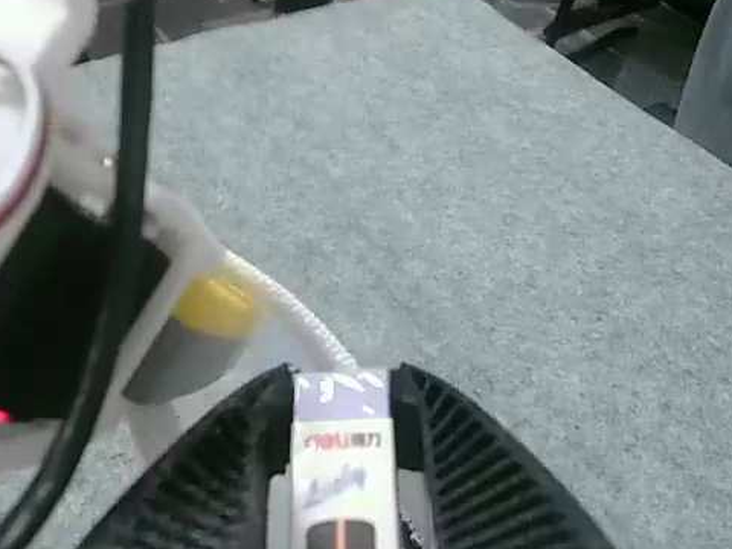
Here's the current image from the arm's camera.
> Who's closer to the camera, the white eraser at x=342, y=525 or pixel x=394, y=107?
The white eraser at x=342, y=525.
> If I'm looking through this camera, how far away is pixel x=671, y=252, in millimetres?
451mm.
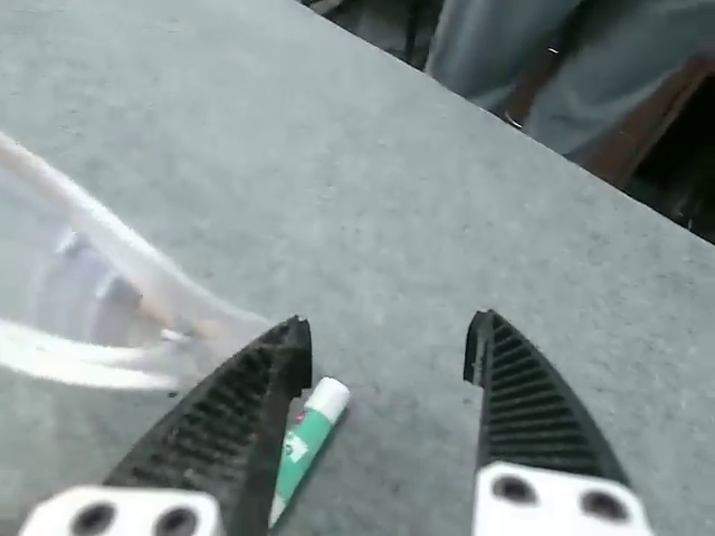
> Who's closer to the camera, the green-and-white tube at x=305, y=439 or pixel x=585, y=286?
The green-and-white tube at x=305, y=439.
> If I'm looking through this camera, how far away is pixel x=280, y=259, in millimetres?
364mm.
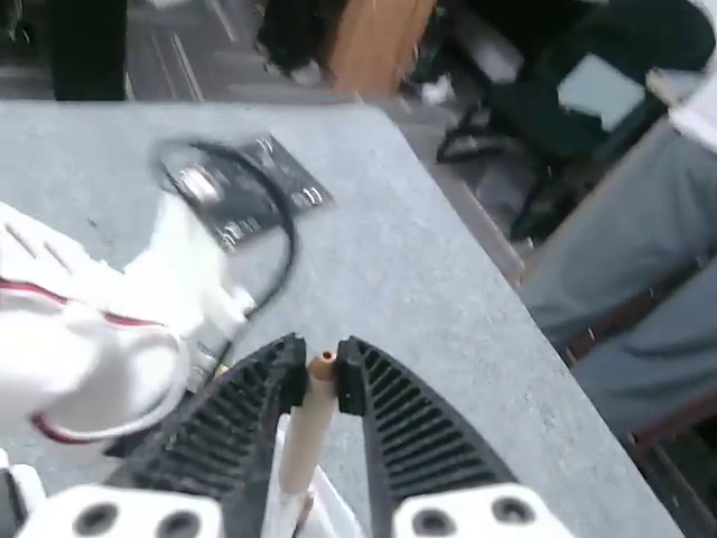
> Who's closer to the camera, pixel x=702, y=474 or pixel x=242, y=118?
Pixel x=242, y=118.
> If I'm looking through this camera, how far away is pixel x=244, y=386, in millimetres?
107mm.
